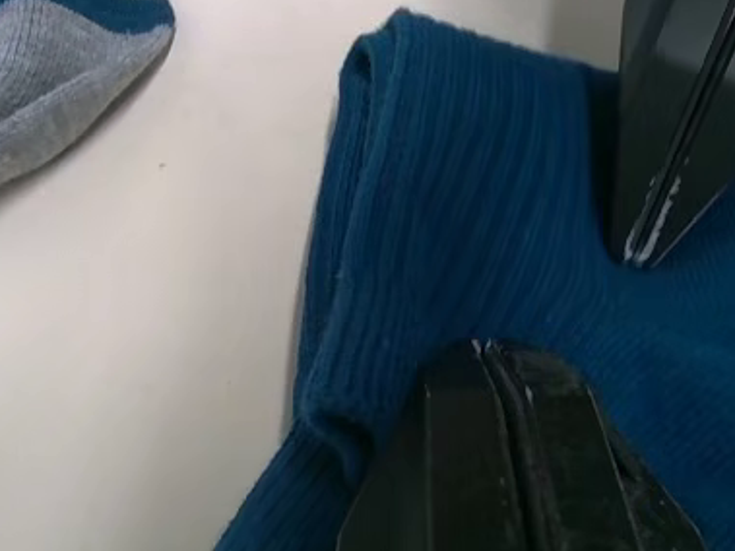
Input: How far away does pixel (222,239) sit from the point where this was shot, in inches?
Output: 5.4 inches
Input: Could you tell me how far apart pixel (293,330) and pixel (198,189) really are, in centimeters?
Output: 3.6 centimeters
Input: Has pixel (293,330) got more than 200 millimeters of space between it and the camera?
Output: no
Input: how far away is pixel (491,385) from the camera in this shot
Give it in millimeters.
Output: 77 millimeters
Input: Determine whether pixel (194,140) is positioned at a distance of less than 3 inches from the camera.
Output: no
